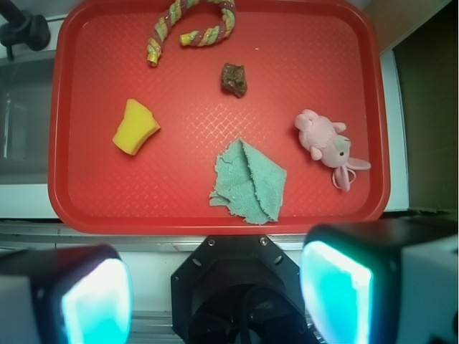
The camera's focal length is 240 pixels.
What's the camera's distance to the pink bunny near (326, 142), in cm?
28.0
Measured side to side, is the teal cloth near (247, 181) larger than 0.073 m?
yes
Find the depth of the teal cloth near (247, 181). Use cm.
28.6
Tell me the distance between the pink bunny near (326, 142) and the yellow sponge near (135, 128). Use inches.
8.9
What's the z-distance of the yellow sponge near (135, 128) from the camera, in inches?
10.6
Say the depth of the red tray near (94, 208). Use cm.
29.7
